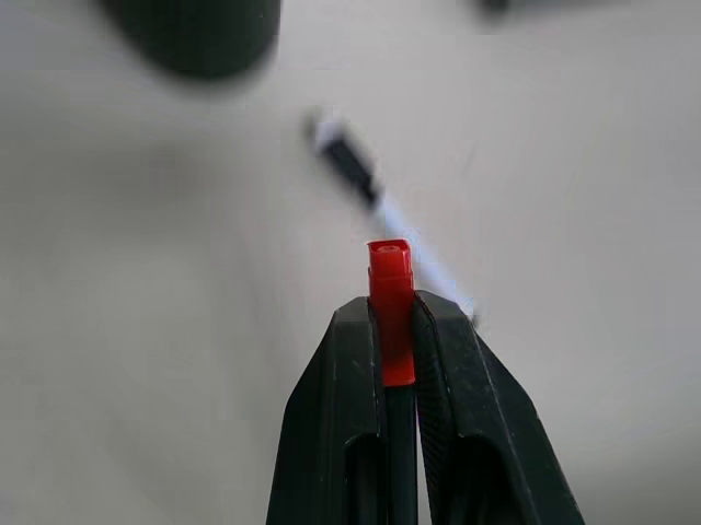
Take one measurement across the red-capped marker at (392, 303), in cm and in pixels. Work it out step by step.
Real span ≈ 3.2 cm
Edges: (388, 241), (398, 385)
Span in the image = √((398 − 388)² + (385 − 241)²) = 144 px
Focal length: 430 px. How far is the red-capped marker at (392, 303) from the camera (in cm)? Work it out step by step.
Distance = focal length × real span / span in the image = 430 × 3.2 / 144 = 9.6 cm
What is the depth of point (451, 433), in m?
0.06
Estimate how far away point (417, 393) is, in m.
0.08
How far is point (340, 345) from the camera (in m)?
0.07
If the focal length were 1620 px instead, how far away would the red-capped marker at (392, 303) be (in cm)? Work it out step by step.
Distance = focal length × real span / span in the image = 1620 × 3.2 / 144 = 36.0 cm
